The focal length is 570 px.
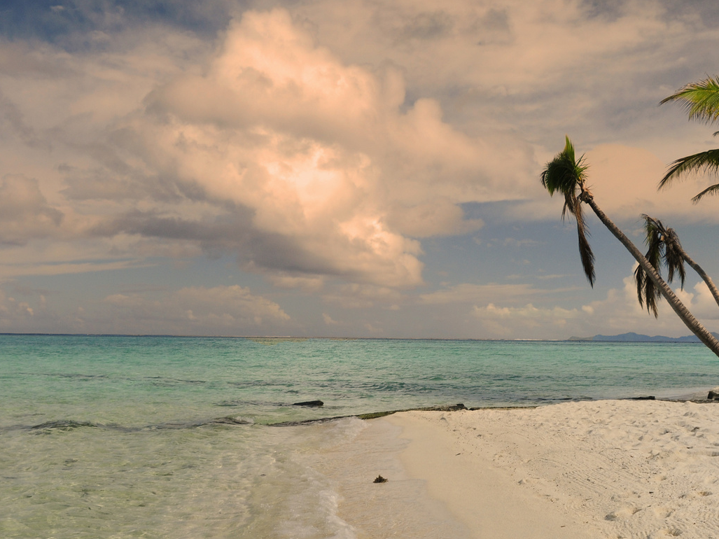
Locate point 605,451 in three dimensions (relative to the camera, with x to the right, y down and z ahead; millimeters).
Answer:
(3250, 2393, 7083)

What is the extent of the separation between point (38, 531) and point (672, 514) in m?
5.71

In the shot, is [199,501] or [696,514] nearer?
[696,514]

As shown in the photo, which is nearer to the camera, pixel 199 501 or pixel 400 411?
pixel 199 501

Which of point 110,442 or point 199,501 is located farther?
point 110,442

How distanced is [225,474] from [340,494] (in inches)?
82.1

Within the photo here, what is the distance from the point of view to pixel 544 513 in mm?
5006

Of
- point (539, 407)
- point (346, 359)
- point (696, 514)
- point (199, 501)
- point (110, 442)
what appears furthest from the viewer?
point (346, 359)

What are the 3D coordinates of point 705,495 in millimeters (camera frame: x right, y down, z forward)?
(3068, 2008, 4663)

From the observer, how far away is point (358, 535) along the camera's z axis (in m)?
5.11

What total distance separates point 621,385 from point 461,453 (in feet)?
57.8

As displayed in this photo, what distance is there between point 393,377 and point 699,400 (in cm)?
1642

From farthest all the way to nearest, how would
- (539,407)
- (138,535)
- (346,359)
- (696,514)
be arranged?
1. (346,359)
2. (539,407)
3. (138,535)
4. (696,514)

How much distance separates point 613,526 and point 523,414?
7402 millimetres

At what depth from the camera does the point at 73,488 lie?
722 cm

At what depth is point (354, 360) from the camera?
157 feet

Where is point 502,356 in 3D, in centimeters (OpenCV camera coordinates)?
(1595, 963, 6061)

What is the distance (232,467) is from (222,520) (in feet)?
8.41

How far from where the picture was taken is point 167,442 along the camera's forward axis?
10.5m

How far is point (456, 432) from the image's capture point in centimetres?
1027

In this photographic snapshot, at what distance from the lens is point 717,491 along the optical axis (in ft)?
15.5

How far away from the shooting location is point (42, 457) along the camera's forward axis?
29.7 ft

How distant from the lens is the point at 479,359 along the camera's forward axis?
52.9m
